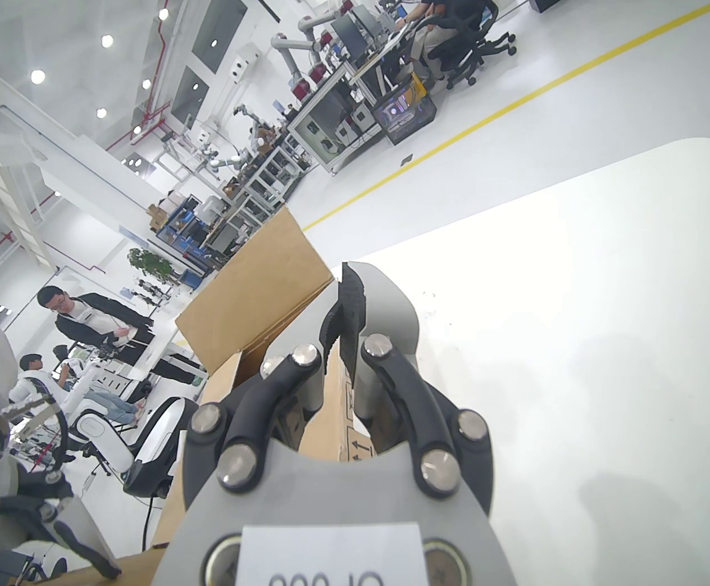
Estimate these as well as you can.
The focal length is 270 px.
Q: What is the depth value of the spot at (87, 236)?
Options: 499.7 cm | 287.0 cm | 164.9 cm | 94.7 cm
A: 499.7 cm
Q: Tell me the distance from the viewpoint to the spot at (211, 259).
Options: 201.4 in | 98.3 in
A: 201.4 in
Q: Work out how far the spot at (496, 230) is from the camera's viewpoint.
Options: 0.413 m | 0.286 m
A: 0.413 m
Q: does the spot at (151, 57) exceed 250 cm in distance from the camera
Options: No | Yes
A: Yes
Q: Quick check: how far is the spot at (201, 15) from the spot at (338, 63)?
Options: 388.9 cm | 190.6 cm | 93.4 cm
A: 388.9 cm
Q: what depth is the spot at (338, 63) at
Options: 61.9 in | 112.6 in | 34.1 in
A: 112.6 in
